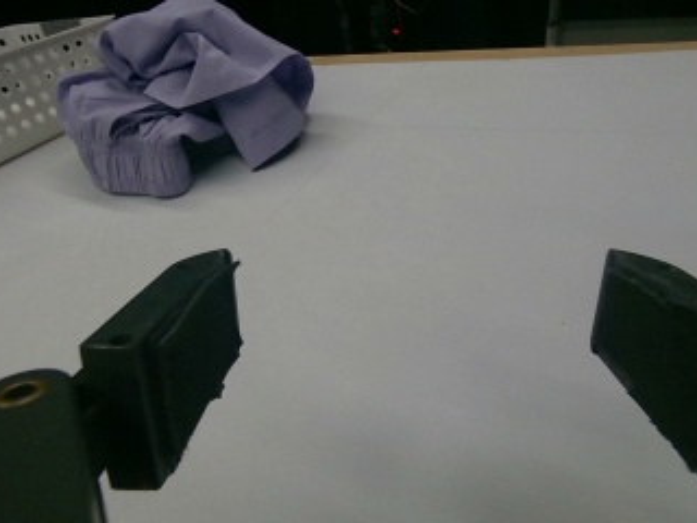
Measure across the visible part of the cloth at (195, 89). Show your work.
True size ≈ 17.8 cm
Opposite edges: (65, 134), (300, 54)
Apparent size = sqrt((300 - 65)^2 + (134 - 54)^2) = 248 px
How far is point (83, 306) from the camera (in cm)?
23.9
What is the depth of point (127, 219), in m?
0.305
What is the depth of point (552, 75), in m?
0.385
